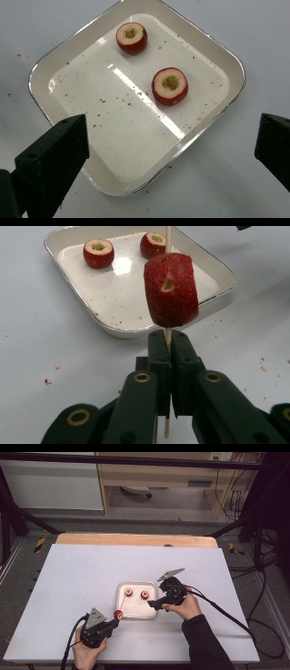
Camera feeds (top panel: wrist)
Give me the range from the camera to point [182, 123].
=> 0.163 metres.
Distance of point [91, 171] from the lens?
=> 0.151 metres.
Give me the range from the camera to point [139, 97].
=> 0.177 metres.
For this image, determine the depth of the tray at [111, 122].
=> 0.172 metres.
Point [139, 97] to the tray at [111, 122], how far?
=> 0.033 metres.
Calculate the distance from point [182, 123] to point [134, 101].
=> 0.047 metres.
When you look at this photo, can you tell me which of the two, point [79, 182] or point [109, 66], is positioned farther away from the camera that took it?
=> Point [109, 66].
